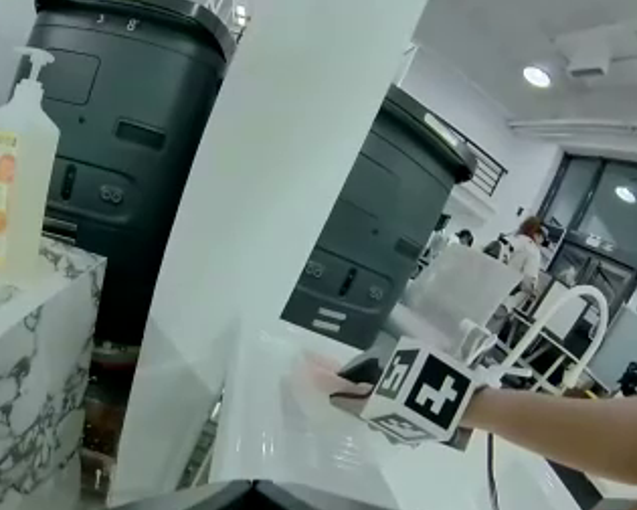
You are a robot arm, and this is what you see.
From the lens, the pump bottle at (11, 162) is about 264 millimeters away.
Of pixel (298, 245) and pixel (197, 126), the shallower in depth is pixel (298, 245).
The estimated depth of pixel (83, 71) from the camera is 572 millimeters.
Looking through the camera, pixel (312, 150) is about 449 millimeters away.
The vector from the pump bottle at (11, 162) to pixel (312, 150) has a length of 397 millimeters.
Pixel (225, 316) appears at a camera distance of 480 millimeters.
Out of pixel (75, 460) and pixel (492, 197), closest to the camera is pixel (75, 460).
